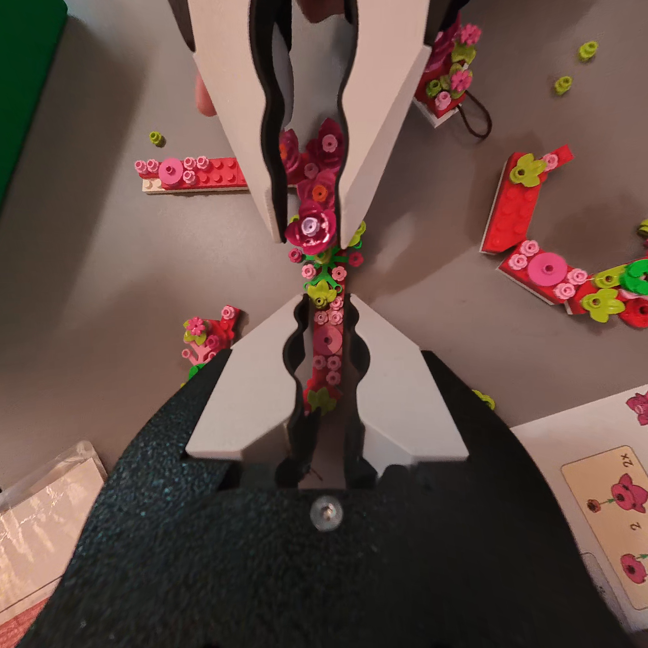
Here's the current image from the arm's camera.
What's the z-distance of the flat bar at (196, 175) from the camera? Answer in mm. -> 161 millimetres
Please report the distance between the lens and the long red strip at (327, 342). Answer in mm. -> 146 millimetres
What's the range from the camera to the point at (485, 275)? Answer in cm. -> 14.6 centimetres
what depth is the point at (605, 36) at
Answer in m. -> 0.142 metres
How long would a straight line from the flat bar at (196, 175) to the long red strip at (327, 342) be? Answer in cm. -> 12.5 centimetres
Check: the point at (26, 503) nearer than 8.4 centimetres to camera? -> no
